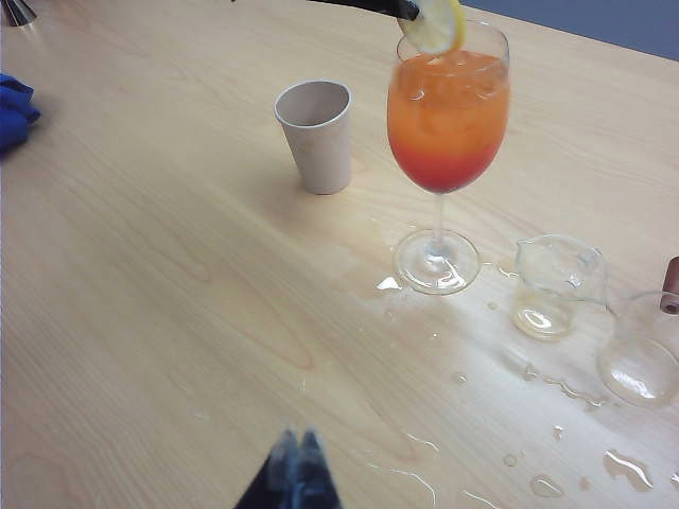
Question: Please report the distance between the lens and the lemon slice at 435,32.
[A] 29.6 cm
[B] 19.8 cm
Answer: A

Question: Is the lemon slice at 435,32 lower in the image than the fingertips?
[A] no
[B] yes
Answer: A

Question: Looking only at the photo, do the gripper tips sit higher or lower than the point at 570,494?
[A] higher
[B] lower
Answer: A

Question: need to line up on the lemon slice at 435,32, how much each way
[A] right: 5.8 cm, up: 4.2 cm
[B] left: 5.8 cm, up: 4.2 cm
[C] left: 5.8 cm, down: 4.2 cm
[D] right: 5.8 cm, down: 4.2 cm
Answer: A

